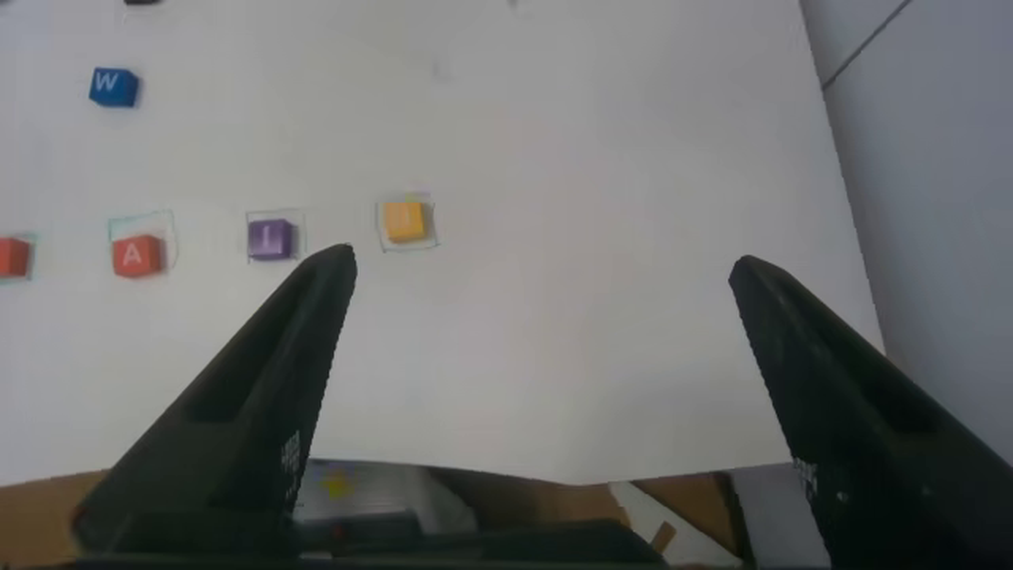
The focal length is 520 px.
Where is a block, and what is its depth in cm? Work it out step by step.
Pixel: (135, 250)
Edges: (137, 236), (137, 276)
Size in pixels = 276 - 236 = 40 px
Real size ≈ 3.3 cm
Distance = focal length * real size / size in pixels = 520 * 3.3 / 40 = 42.9 cm
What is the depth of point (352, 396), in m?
0.402
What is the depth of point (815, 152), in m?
0.416
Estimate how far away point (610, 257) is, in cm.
41.1
